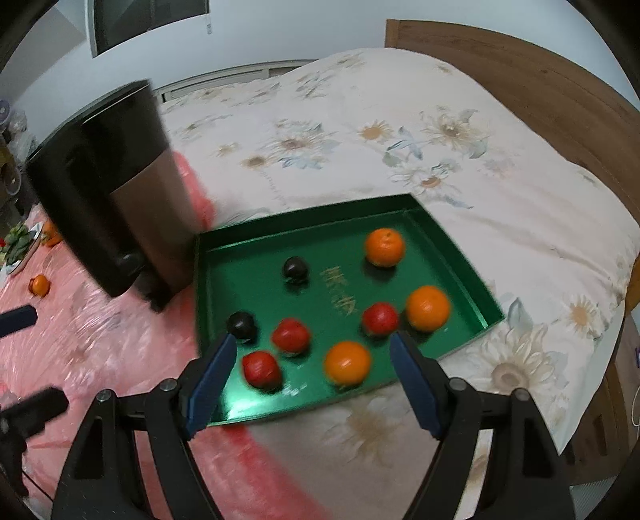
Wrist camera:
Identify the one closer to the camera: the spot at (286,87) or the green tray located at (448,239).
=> The green tray located at (448,239)
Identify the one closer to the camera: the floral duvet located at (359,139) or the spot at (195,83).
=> The floral duvet located at (359,139)
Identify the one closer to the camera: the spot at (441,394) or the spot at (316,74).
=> The spot at (441,394)
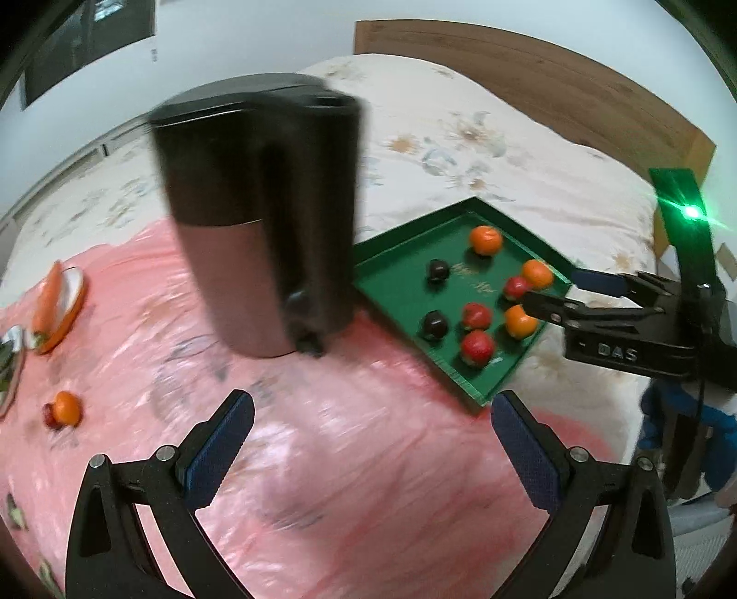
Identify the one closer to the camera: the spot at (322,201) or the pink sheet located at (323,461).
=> The spot at (322,201)
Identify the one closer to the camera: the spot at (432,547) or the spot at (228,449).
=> The spot at (228,449)
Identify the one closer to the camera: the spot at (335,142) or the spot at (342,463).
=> The spot at (335,142)
